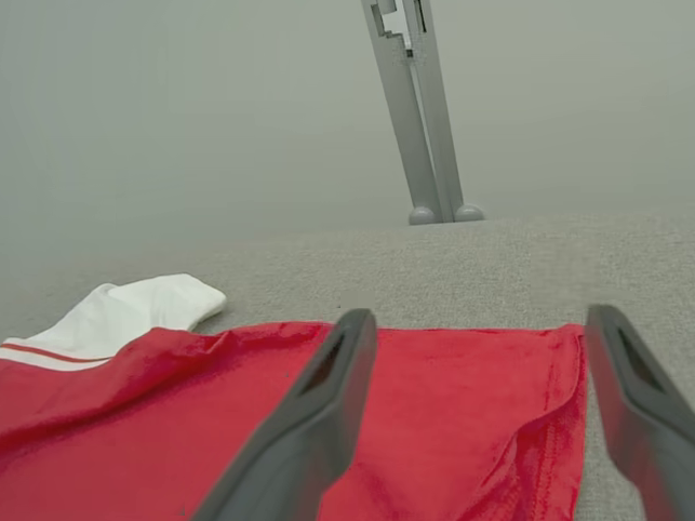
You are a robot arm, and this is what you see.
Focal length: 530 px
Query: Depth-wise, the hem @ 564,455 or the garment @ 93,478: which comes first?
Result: The nearer one is the hem.
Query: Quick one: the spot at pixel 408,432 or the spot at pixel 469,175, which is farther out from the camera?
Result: The spot at pixel 469,175, I'd say.
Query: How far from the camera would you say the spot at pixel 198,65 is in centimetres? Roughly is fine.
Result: The depth is 76 cm.
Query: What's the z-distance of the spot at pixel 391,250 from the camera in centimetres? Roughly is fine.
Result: About 42 cm.
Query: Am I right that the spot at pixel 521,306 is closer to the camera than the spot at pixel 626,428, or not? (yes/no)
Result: No.
